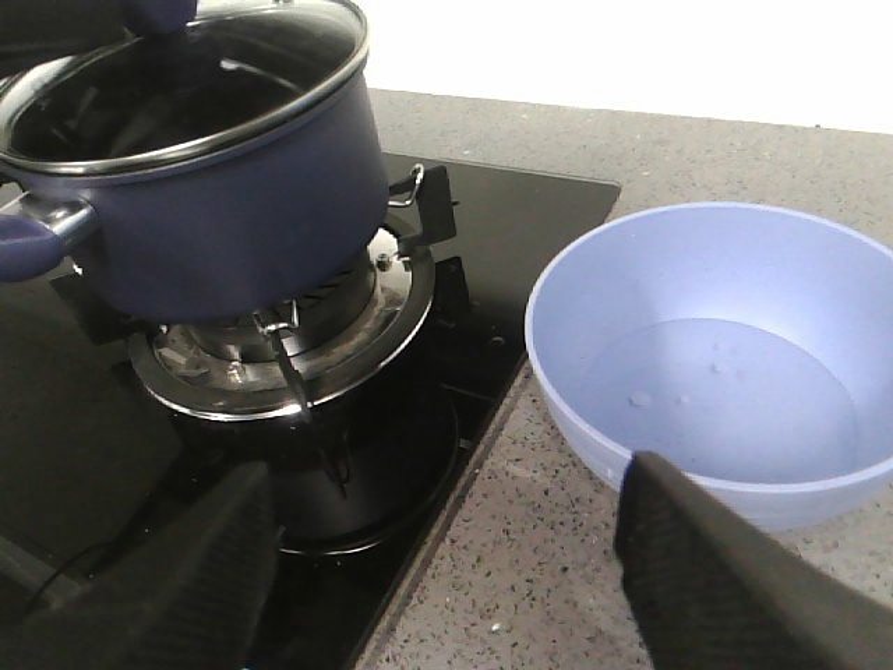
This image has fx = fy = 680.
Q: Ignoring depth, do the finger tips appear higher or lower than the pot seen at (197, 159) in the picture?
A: Lower.
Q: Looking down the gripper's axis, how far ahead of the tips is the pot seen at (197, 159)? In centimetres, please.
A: 15.6 centimetres.
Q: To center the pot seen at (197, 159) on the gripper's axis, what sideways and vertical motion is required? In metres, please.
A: 0.091 metres to the left and 0.038 metres up.
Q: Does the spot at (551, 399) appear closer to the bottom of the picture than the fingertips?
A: No.
